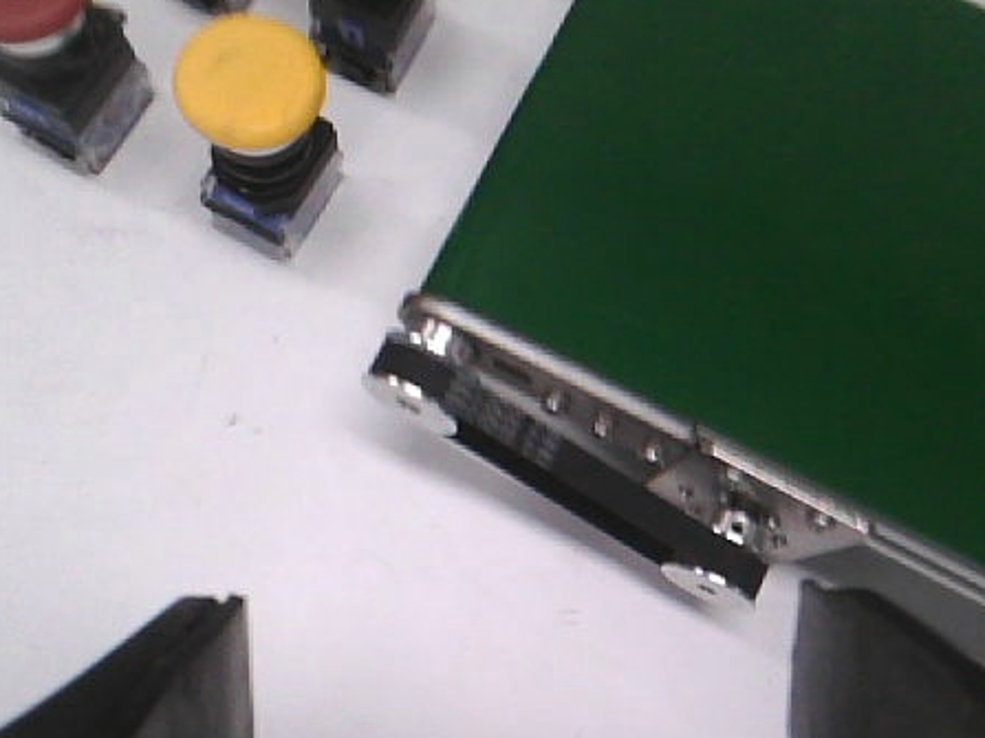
### Based on the photo, is the yellow button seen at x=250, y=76 narrow enough to grip with fingers that open to 2 centimetres? Write 1 for yes and 0 for no.
0

### In this wrist photo, which way must the yellow button be shifted sideways to sit at the horizontal centre?
right

